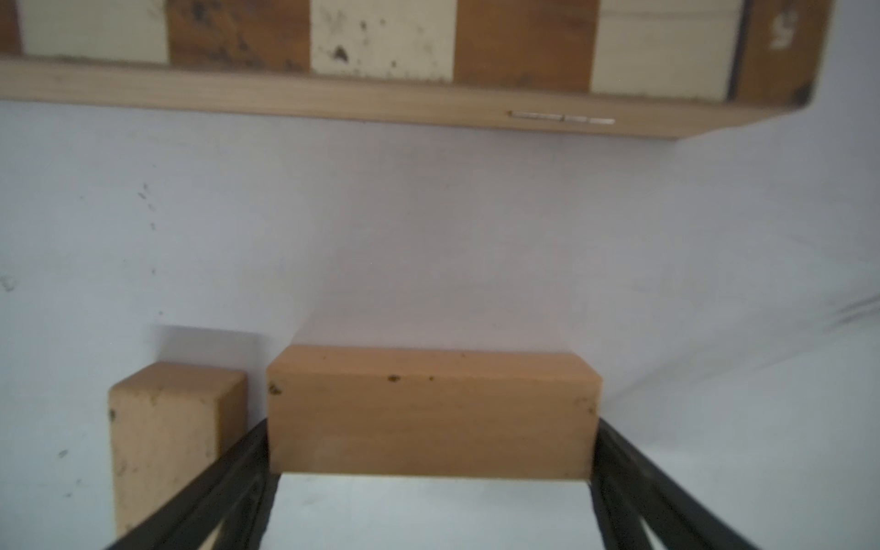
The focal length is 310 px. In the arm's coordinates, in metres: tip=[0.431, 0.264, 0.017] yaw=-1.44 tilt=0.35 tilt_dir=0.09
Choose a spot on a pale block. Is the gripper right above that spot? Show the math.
Pale block: pixel (430, 409)
Where the gripper would land: (431, 439)
Gap right in the picture ~ -0.001 m
Gap up in the picture ~ 0.018 m
Picture right, in the arm's axes = (cos(yaw), sin(yaw)) = (cos(-1.44), sin(-1.44)) = (0.130, -0.991)
Picture up, in the arm's axes = (-sin(yaw), cos(yaw)) = (0.991, 0.130)
Move = gap right * picture right + gap up * picture up = -0.001 * (0.130, -0.991) + 0.018 * (0.991, 0.130) = (0.018, 0.003) m
Target = tip + move = (0.431, 0.264) + (0.018, 0.003) = (0.449, 0.267) m
Length of the move = sqrt(0.018**2 + 0.003**2) = 0.018 m
Lined up (within 0.02 m)? 0.018 < 0.02, so yes
